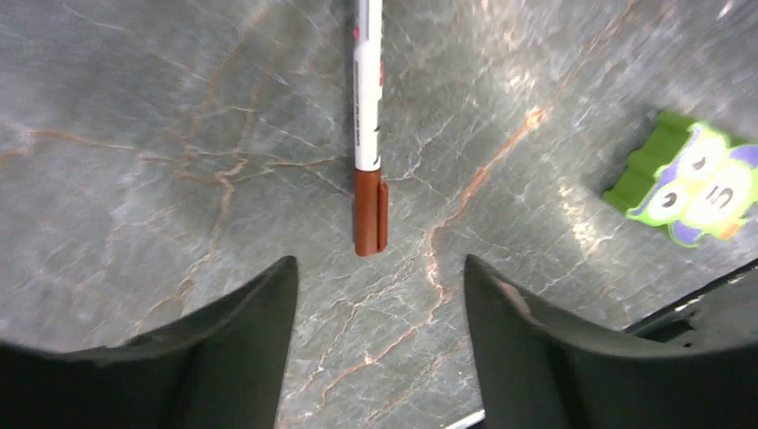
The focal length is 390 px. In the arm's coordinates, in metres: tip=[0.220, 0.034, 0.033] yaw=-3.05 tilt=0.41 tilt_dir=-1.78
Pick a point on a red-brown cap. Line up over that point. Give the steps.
Red-brown cap: at (372, 197)
Where the gripper would land: (373, 233)
Error right in the picture ≈ 0.000 m
Error up in the picture ≈ 0.018 m
Picture right, in the arm's axes = (cos(yaw), sin(yaw)) = (cos(-3.05), sin(-3.05)) = (-0.996, -0.091)
Picture up, in the arm's axes = (-sin(yaw), cos(yaw)) = (0.091, -0.996)
Move = error right × picture right + error up × picture up = 0.000 × (-0.996, -0.091) + 0.018 × (0.091, -0.996) = (0.002, -0.018) m
New position = tip + move = (0.220, 0.034) + (0.002, -0.018) = (0.222, 0.016) m
Distance to move = √(0.002² + (-0.018)²) = 0.018 m
Already lined up (within 0.02 m)? 0.018 < 0.02, so yes
